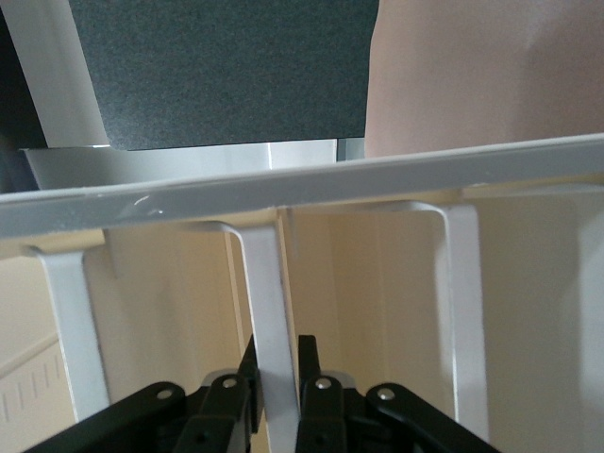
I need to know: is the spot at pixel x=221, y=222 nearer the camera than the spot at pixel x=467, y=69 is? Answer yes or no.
yes
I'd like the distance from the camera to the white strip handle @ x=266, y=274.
~118 millimeters
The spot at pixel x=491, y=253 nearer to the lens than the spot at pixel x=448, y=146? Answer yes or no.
yes
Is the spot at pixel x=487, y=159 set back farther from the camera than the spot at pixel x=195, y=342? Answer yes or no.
no
